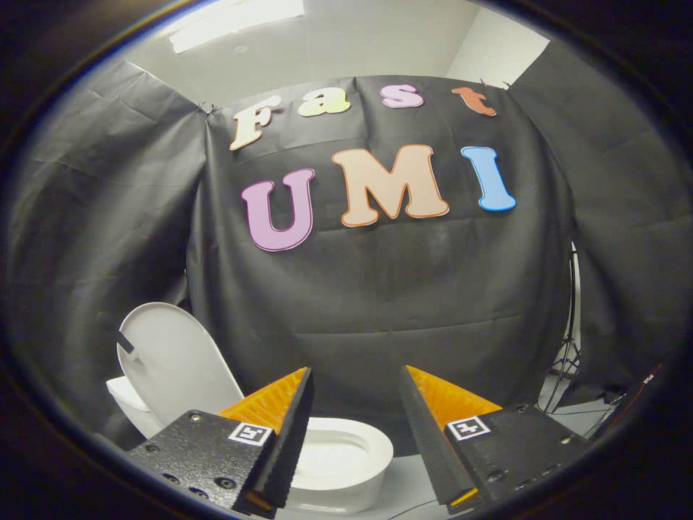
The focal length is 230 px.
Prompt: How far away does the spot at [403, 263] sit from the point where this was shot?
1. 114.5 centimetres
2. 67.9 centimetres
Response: 2.

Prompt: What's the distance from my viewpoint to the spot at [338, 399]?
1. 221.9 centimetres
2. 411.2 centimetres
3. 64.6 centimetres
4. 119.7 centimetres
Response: 3.

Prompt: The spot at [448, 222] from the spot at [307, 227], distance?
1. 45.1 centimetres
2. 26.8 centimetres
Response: 1.

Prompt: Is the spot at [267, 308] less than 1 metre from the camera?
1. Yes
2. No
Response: 1.

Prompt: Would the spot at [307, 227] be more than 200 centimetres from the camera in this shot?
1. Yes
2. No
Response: 2.

